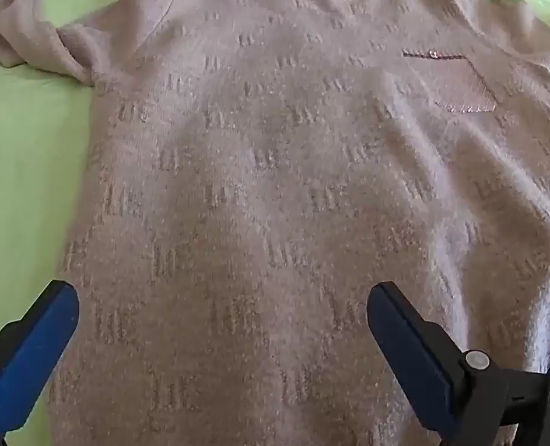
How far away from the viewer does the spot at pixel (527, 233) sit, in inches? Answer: around 7.9 inches
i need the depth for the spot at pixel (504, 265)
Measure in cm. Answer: around 19.5 centimetres
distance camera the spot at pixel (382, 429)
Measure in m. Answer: around 0.148 metres
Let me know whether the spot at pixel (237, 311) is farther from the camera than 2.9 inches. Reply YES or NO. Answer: YES
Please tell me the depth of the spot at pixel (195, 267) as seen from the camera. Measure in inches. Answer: around 7.5 inches
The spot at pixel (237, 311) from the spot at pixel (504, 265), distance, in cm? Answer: around 16.7 centimetres
